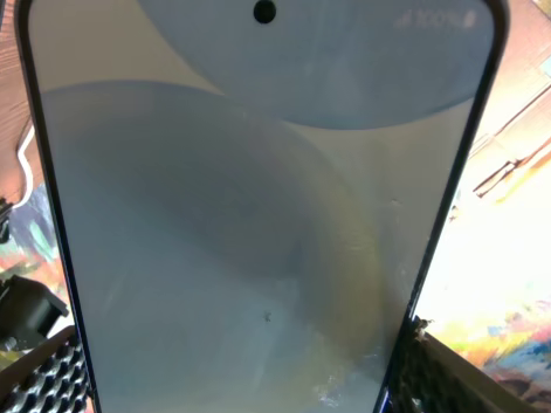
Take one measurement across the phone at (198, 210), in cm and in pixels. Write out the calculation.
True span ≈ 7.4 cm
Edges: (54, 210), (447, 210)
Span in the image = 447 - 54 = 393 px
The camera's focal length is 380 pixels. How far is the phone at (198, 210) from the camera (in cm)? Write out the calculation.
Distance from the camera = focal length × true span / span in the image = 380 × 7.4 / 393 = 7.2 cm
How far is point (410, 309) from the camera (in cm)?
7.8
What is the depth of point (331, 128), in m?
0.07
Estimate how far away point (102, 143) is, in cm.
6.8
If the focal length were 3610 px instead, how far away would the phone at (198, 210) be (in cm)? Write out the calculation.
Distance from the camera = focal length × true span / span in the image = 3610 × 7.4 / 393 = 68.0 cm
